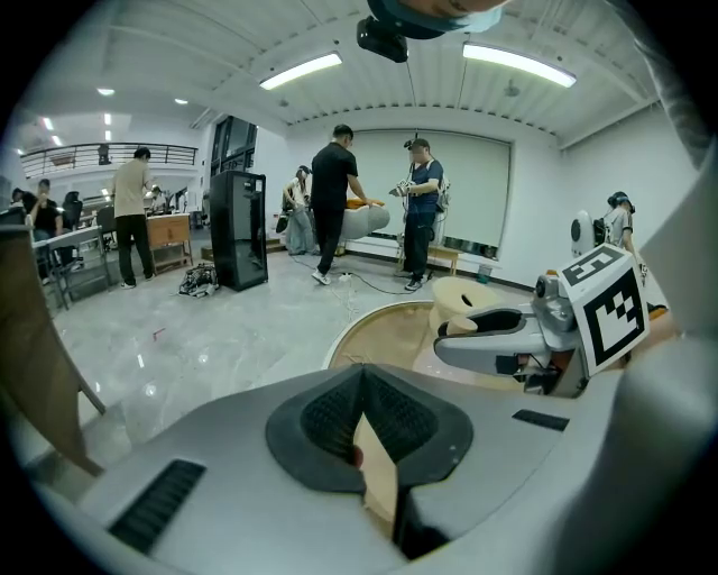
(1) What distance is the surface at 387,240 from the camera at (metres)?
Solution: Approx. 3.278 metres
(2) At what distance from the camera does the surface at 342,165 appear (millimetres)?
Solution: Approx. 1426 millimetres
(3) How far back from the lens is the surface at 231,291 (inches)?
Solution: Approx. 53.6 inches
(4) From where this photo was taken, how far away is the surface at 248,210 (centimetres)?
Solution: Approx. 126.0 centimetres
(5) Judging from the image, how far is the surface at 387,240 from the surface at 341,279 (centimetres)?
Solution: Approx. 173.0 centimetres
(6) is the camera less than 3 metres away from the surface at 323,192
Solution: Yes
